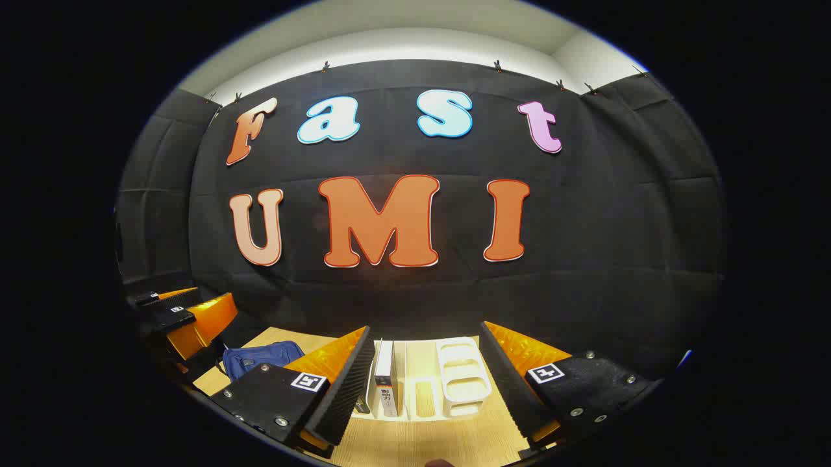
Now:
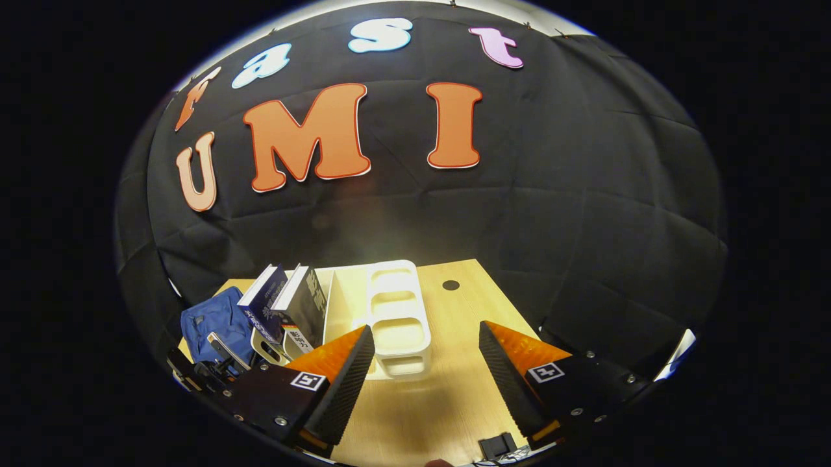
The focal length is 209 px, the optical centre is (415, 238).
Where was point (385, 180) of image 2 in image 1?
[446, 268]
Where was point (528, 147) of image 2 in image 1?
[562, 234]
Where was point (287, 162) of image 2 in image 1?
[363, 245]
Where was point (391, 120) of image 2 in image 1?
[458, 218]
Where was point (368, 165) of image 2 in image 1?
[436, 258]
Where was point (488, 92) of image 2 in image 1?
[534, 185]
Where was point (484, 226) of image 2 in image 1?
[523, 305]
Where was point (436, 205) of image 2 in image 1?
[487, 290]
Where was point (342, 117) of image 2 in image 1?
[418, 211]
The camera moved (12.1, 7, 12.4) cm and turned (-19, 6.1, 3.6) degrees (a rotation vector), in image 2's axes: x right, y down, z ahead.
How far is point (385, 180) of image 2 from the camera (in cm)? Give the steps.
In image 1: (446, 268)
Lens distortion: too large to triangulate
Depth by eye: about 55.6 cm
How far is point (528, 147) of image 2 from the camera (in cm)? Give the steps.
In image 1: (562, 234)
Lens distortion: too large to triangulate
Depth by eye: about 58.5 cm
